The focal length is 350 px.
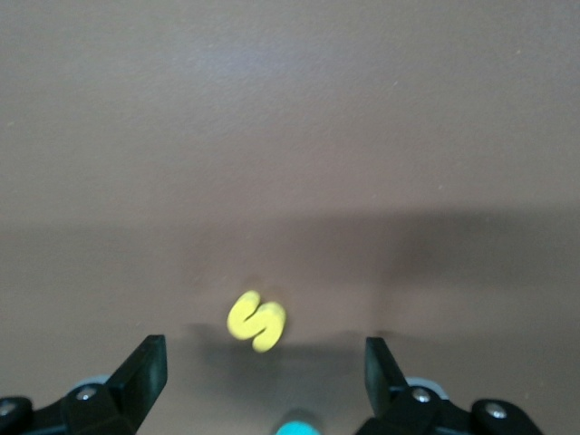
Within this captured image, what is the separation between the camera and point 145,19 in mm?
144

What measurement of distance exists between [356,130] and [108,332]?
15.4 cm

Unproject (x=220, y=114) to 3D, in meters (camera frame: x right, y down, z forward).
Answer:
(-0.030, -0.044, 0.147)

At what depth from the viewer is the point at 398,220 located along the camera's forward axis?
144mm

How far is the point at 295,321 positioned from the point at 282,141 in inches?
3.14

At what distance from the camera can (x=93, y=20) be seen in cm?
14.7

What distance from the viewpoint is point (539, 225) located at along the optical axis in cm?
13.6

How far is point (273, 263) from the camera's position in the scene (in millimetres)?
156

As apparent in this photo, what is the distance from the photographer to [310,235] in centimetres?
15.1

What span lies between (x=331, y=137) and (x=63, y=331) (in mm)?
165

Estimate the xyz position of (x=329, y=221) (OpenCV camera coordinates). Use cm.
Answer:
(1.6, 0.1, 14.8)

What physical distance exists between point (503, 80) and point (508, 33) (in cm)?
1.6

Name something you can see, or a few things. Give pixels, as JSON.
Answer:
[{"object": "teal letter", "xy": [299, 424]}]

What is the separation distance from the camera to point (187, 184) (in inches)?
6.09

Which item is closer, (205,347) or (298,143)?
(298,143)

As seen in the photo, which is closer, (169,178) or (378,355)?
(378,355)

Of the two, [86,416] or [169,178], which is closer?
[86,416]

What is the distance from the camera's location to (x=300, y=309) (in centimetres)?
15.8
